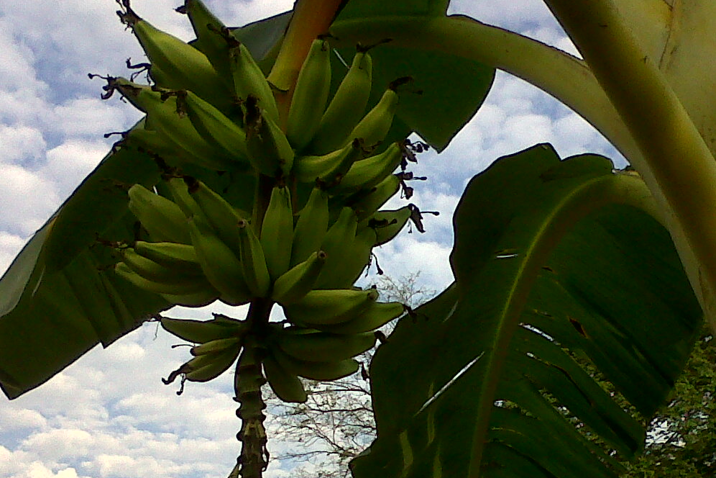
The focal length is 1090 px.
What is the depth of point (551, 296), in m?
1.760
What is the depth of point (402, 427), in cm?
166.1
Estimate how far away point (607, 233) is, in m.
1.754
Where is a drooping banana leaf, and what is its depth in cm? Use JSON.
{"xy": [512, 421], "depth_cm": 170.7}
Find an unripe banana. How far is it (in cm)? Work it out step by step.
Location: (175, 125)
Opposite edges: (112, 78), (235, 170)
Size in pixels = √((235 - 112)² + (170 - 78)²) = 154 px
Physical size ≈ 16.3 cm
Depth = focal length · physical size / size in pixels = 1090 · 16.3 / 154 = 115.4 cm
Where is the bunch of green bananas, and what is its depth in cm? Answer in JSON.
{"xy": [287, 212], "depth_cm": 106.8}
